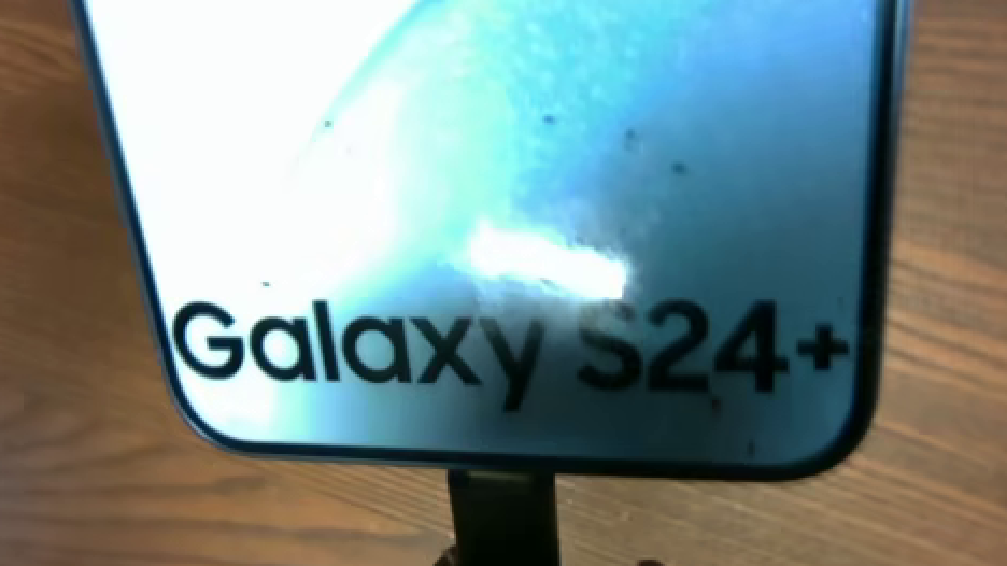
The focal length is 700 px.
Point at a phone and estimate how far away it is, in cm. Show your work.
Location: (504, 171)
Opposite edges: (125, 216), (889, 216)
Apparent size = 889 - 125 = 764 px
Actual size ≈ 7.3 cm
Depth = focal length * actual size / apparent size = 700 * 7.3 / 764 = 6.7 cm
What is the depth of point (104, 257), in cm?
30.4
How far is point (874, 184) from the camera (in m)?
0.06
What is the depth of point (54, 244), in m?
0.31
